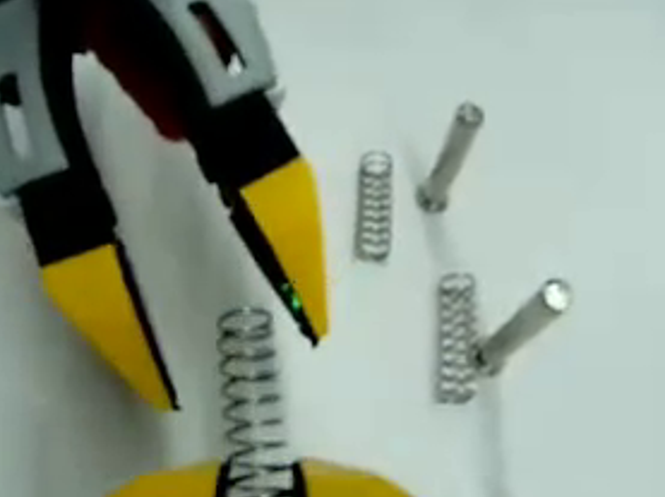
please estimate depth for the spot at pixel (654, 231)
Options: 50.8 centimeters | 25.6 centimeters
25.6 centimeters
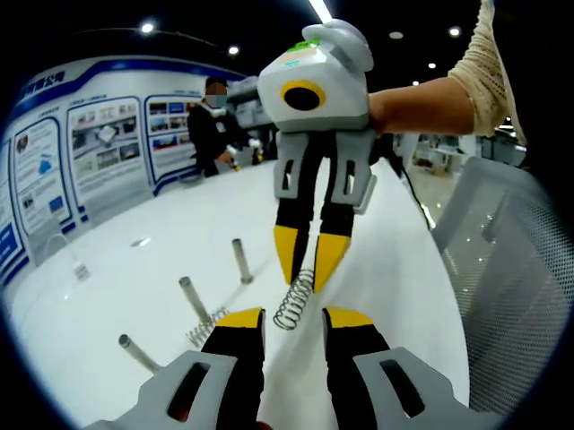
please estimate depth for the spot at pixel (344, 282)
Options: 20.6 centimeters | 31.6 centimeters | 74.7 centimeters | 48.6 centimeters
20.6 centimeters
